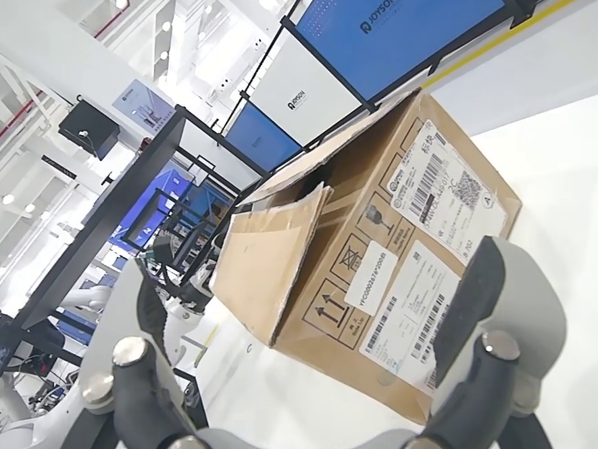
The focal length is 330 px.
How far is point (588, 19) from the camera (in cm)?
142.2
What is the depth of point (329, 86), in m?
3.156
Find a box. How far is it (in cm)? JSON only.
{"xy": [344, 264], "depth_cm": 23.4}
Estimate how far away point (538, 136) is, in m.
0.350
